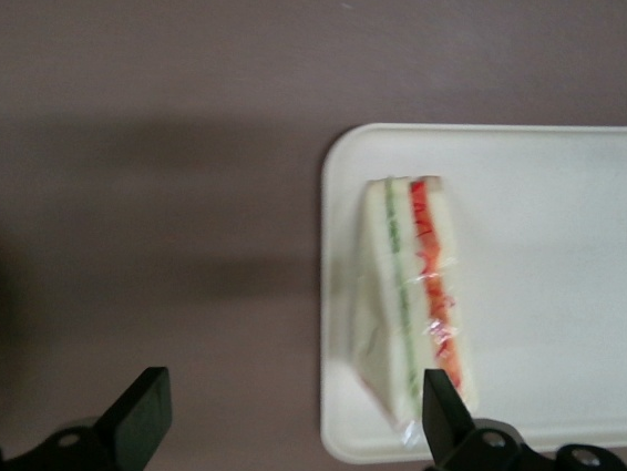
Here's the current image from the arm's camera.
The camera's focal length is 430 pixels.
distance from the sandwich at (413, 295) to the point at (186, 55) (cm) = 19.7
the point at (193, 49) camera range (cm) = 25.6
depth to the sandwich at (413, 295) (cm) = 25.7
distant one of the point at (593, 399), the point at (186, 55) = point at (593, 399)
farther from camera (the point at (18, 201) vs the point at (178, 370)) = point at (178, 370)
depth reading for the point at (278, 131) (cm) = 27.3
